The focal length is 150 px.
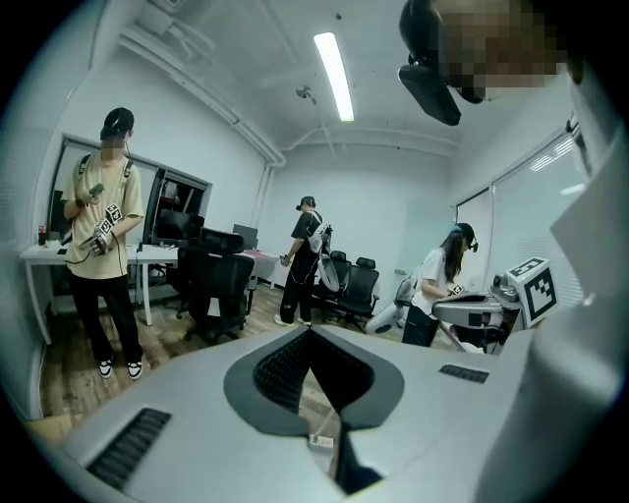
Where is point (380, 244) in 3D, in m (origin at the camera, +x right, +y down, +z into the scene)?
(1.266, -0.163, 2.569)

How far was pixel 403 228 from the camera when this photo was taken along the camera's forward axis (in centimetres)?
242.2

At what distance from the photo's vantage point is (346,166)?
2.80 meters

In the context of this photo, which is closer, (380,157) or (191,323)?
(191,323)

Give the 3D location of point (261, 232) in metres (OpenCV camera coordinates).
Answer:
(-1.179, -0.491, 3.402)

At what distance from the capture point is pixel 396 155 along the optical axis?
8.075 feet

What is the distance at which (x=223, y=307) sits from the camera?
3.386 feet

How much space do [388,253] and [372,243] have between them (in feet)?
1.14

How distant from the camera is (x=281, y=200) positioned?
3259 millimetres

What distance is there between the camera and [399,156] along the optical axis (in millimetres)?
2440

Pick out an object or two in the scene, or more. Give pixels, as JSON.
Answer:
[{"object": "strip light", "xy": [334, 75]}, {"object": "white counter", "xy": [38, 254]}]

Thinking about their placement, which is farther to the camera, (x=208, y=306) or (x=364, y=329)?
(x=364, y=329)

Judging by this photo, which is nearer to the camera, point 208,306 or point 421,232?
point 208,306

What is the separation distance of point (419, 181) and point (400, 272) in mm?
1796

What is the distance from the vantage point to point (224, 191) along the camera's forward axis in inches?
89.82

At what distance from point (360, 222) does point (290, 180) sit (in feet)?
6.08

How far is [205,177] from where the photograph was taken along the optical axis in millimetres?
1896

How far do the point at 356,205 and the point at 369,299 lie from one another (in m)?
1.75
